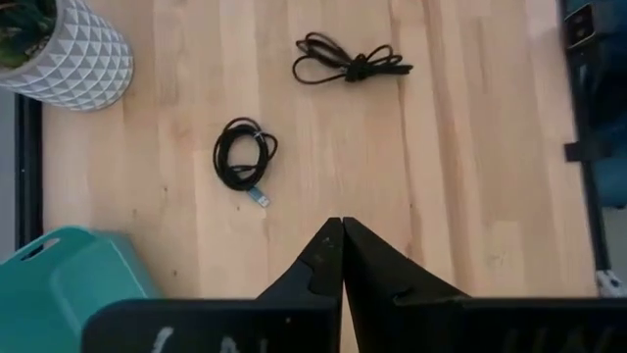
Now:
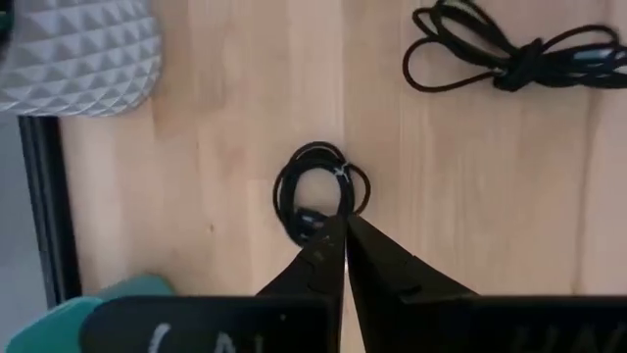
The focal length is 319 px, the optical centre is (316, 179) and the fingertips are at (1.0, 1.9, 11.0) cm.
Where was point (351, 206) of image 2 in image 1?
[266, 155]
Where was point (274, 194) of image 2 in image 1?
[214, 156]
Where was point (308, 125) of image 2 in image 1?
[236, 109]
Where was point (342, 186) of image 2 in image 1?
[259, 144]
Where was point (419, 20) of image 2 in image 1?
[300, 46]
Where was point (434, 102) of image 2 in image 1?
[314, 95]
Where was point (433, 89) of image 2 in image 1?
[311, 83]
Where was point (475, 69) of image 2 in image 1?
[334, 72]
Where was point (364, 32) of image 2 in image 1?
[269, 53]
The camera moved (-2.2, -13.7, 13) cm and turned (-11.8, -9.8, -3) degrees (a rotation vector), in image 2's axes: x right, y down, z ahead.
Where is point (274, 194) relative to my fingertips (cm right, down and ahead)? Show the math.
Match in image 1: (214, 156)
Lens distortion: small
With the camera's turn undone = (214, 156) rotated by (11.8, 9.8, 3) degrees = (272, 86)
Shift in y = 86 - 194 = -108 px
Pixels from centre = 86 - 179 = -93 px
Depth = (focal length · move down - pixels from centre · move ahead) / shift = (319 · (-13.7) - (-93) · 13) / (-108) = (-4370.3 - (-1209)) / (-108) = -3161.3 / (-108) = 29.3 cm
Right of the camera = (x - centre x) · depth / focal length = (274 - 316) · 29.3 / 319 = -3.9 cm
Down from the camera = (y - centre y) · depth / focal length = (194 - 179) · 29.3 / 319 = 1.4 cm
Offset = (right, down, depth) - fingertips = (-3.9, 1.4, 29.3) - (1.0, 1.9, 11.0) = (-4.9, -0.5, 18.3) cm
Between the fingers? no
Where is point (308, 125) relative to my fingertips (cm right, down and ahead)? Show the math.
Match in image 1: (236, 109)
Lens distortion: small
With the camera's turn undone = (236, 109) rotated by (11.8, 9.8, 3) degrees = (294, 36)
Shift in y = 36 - 125 = -89 px
Pixels from centre = 36 - 179 = -143 px
Depth = (focal length · move down - pixels from centre · move ahead) / shift = (319 · (-13.7) - (-143) · 13) / (-89) = (-4370.3 - (-1859)) / (-89) = -2511.3 / (-89) = 28.2 cm
Right of the camera = (x - centre x) · depth / focal length = (308 - 316) · 28.2 / 319 = -0.7 cm
Down from the camera = (y - centre y) · depth / focal length = (125 - 179) · 28.2 / 319 = -4.8 cm
Offset = (right, down, depth) - fingertips = (-0.7, -4.8, 28.2) - (1.0, 1.9, 11.0) = (-1.7, -6.7, 17.2) cm
Between the fingers? no
